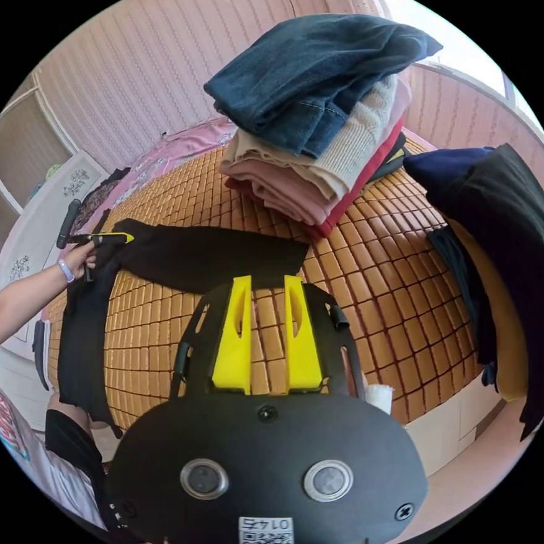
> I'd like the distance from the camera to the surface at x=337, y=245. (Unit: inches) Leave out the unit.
9.6
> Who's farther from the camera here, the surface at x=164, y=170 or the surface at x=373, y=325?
surface at x=164, y=170
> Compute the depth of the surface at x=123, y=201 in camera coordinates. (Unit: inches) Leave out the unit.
24.8
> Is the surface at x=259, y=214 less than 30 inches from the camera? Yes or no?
yes
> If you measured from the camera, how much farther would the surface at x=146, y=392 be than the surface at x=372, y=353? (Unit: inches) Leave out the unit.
1.0
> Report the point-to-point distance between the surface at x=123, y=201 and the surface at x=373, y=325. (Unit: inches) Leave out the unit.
41.3
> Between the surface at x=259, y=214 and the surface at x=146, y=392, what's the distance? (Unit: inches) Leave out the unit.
14.3
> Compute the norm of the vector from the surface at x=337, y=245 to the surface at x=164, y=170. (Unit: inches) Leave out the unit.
32.1
